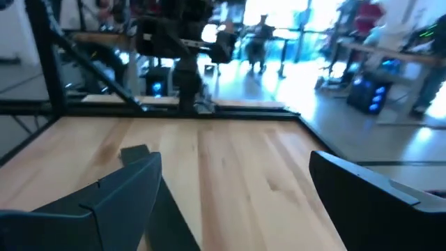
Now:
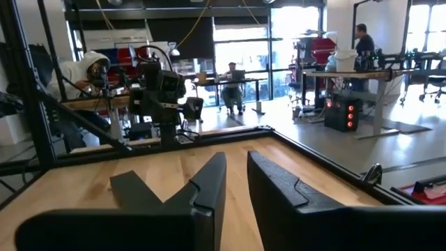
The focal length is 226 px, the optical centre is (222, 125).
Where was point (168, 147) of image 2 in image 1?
[186, 114]
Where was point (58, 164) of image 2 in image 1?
[70, 113]
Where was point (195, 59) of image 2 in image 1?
[224, 2]
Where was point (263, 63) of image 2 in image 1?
[296, 19]
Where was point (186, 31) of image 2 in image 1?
out of view
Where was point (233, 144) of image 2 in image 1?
[254, 123]
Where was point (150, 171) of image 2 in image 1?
[164, 141]
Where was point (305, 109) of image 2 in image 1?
[330, 81]
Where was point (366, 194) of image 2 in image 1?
hidden
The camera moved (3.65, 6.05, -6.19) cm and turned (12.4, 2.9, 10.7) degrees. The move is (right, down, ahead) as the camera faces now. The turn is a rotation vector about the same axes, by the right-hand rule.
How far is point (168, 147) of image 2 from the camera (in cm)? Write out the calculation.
Match in image 1: (186, 114)
Lens distortion: small
Corrected for the turn = (186, 114) rotated by (-12.4, -2.9, -10.7) degrees = (177, 171)
Disparity in y = 171 - 147 = 24 px
Pixels from centre = 171 - 125 = 46 px
Depth = (focal length · move down - pixels from centre · move ahead) / disparity = (226 · 6.05 - 46 · (-6.19)) / 24 = (1367.3 - (-284.74)) / 24 = 1652.04 / 24 = 68.8 cm
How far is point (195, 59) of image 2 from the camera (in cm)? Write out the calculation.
Match in image 1: (224, 2)
Lens distortion: small
Corrected for the turn = (224, 2) rotated by (-12.4, -2.9, -10.7) degrees = (196, 62)
Disparity in y = 62 - 59 = 3 px, too small to triangulate
Depth ≈ 392.5 cm
